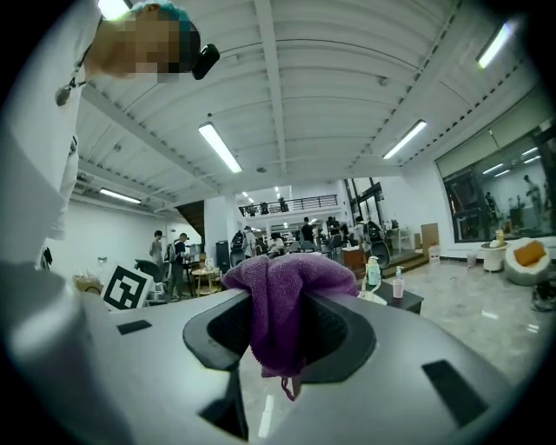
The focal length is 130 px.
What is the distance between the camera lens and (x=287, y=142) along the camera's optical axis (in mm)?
2172

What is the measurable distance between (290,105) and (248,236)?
240.6cm

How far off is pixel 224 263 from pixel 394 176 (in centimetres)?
589.1

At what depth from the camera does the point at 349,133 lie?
78.20 inches

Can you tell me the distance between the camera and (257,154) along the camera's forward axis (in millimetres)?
2423

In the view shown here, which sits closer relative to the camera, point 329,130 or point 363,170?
point 329,130

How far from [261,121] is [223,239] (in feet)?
9.944

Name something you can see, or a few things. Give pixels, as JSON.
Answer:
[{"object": "bunched purple terry cloth", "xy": [278, 288]}]

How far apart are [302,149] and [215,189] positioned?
2439 millimetres

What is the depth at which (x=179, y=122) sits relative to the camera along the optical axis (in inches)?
50.86

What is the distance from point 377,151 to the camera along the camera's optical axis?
2347mm

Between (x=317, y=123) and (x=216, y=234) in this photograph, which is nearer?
(x=317, y=123)

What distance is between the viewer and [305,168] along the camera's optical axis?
3.181m

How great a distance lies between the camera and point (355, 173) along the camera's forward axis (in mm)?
3295

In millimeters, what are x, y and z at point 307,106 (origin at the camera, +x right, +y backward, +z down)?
(378, -1442, -1574)

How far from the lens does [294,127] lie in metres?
1.829

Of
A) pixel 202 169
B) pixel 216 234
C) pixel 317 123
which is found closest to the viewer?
pixel 317 123

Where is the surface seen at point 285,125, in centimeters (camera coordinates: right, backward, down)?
(9.4, -177.6, -148.9)
